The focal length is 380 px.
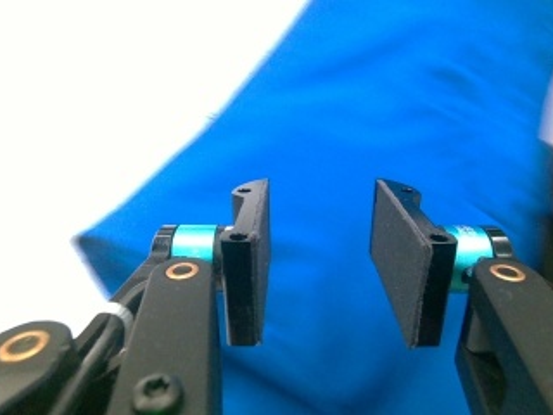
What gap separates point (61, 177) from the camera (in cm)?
19.6

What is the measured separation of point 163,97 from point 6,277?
12.1cm

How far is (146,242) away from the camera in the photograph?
171mm

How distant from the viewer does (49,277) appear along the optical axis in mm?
163

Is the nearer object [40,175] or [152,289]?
[152,289]

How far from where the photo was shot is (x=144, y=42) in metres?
0.259

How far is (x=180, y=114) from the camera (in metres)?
0.211

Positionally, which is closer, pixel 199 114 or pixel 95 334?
pixel 95 334

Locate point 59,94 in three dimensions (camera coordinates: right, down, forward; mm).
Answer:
(-135, -71, 237)

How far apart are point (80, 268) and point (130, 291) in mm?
105

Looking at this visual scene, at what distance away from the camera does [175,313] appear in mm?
62

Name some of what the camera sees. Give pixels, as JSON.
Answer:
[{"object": "blue fabric", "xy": [406, 111]}]

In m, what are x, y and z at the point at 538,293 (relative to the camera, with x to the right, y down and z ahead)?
(0.047, 0.015, 0.065)

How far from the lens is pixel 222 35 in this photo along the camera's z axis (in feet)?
0.825

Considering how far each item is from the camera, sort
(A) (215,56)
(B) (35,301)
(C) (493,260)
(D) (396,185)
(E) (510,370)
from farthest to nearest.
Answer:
(A) (215,56) → (B) (35,301) → (D) (396,185) → (C) (493,260) → (E) (510,370)

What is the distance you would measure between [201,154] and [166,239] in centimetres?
12.2

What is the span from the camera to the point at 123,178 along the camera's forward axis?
189 mm
